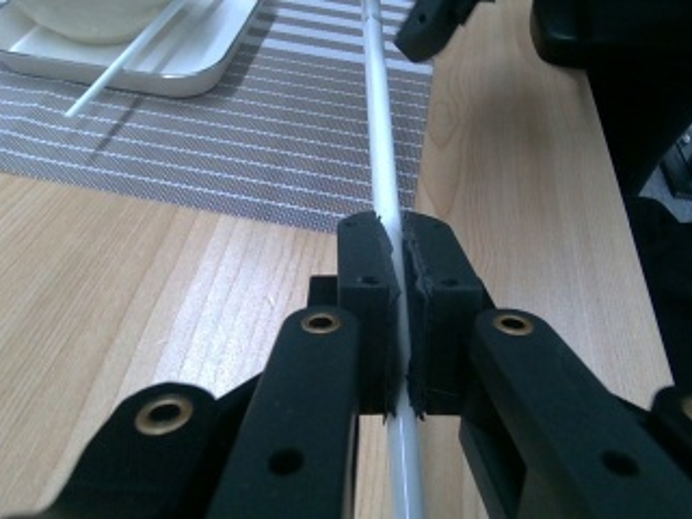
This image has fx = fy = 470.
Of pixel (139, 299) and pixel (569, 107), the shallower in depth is pixel (139, 299).
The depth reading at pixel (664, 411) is 6.0 cm.
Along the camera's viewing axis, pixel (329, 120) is 27.9 cm out.
